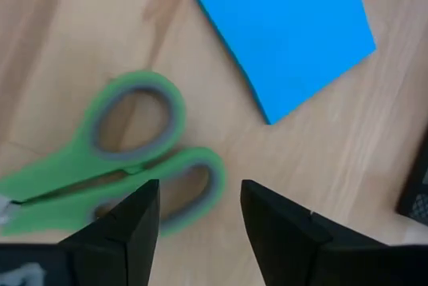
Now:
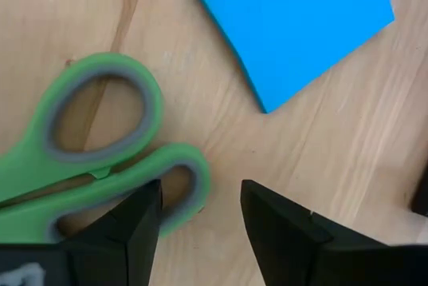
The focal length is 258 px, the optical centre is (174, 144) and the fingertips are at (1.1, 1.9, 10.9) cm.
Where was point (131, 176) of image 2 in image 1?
[158, 173]
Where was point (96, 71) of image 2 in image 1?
[133, 86]
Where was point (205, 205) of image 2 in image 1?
[218, 202]
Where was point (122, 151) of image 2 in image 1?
[150, 151]
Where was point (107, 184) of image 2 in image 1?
[137, 179]
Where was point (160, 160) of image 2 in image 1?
[183, 161]
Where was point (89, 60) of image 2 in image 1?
[128, 77]
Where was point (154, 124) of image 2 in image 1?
[177, 129]
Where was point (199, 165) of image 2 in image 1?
[216, 166]
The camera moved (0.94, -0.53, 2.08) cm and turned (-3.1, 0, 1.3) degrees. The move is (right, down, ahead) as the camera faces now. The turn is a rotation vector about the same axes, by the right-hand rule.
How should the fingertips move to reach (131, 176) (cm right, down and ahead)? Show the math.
Match in image 1: (158, 173)
Lens distortion: small
With the camera's turn undone = (158, 173) rotated by (3.1, 0, -1.3) degrees = (159, 159)
Disparity in x = 159 − 131 = 28 px
Pixels from centre = 159 − 174 = -15 px
Depth = (focal length × move right − pixels from centre × move ahead) / disparity = (258 × 0.94 − (-15) × 2.08) / 28 = (242.52 − (-31.2)) / 28 = 273.72 / 28 = 9.8 cm
Right of the camera = (x − centre x) × depth / focal length = (131 − 174) × 9.8 / 258 = -1.6 cm
Down from the camera = (y − centre y) × depth / focal length = (176 − 144) × 9.8 / 258 = 1.2 cm
Offset = (right, down, depth) − fingertips = (-1.6, 1.2, 9.8) − (1.1, 1.9, 10.9) = (-2.7, -0.7, -1.1) cm
If I closed now, would that point be between the fingertips? maybe
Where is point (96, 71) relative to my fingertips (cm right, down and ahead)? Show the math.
Match in image 1: (133, 86)
Lens distortion: small
With the camera's turn undone = (133, 86) rotated by (3.1, 0, -1.3) degrees = (131, 72)
Disparity in x = 131 − 96 = 35 px
Pixels from centre = 131 − 174 = -43 px
Depth = (focal length × move right − pixels from centre × move ahead) / disparity = (258 × 0.94 − (-43) × 2.08) / 35 = (242.52 − (-89.44)) / 35 = 331.96 / 35 = 9.5 cm
Right of the camera = (x − centre x) × depth / focal length = (96 − 174) × 9.5 / 258 = -2.9 cm
Down from the camera = (y − centre y) × depth / focal length = (71 − 144) × 9.5 / 258 = -2.7 cm
Offset = (right, down, depth) − fingertips = (-2.9, -2.7, 9.5) − (1.1, 1.9, 10.9) = (-4.0, -4.6, -1.4) cm
If I closed now, would that point be between the fingertips? no
